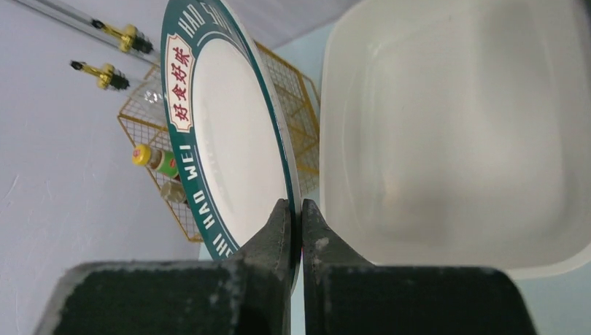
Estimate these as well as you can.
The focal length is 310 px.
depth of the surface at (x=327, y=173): 16.2 inches.
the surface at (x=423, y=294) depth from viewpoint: 1.3 inches.
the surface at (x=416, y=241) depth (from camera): 15.2 inches.
